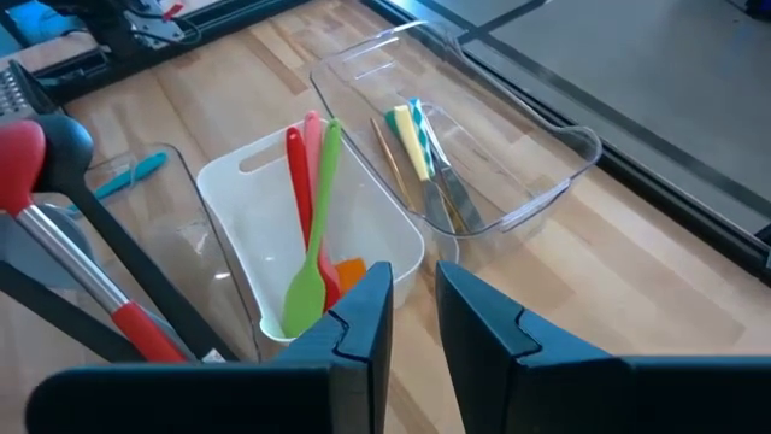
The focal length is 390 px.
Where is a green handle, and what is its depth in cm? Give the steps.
Position in the image: (330, 151)
Endpoints: (310, 257), (337, 119)
Span in pixels = sqrt((337 - 310)^2 + (257 - 119)^2) = 141 px
Actual span: about 13.4 cm
Depth = focal length * actual span / span in pixels = 390 * 13.4 / 141 = 37.1 cm
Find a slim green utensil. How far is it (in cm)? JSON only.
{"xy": [306, 294], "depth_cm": 34.2}
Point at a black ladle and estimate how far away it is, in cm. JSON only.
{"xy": [68, 138], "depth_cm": 33.8}
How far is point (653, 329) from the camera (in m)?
0.338
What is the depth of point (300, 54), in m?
0.595
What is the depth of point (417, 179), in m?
0.441
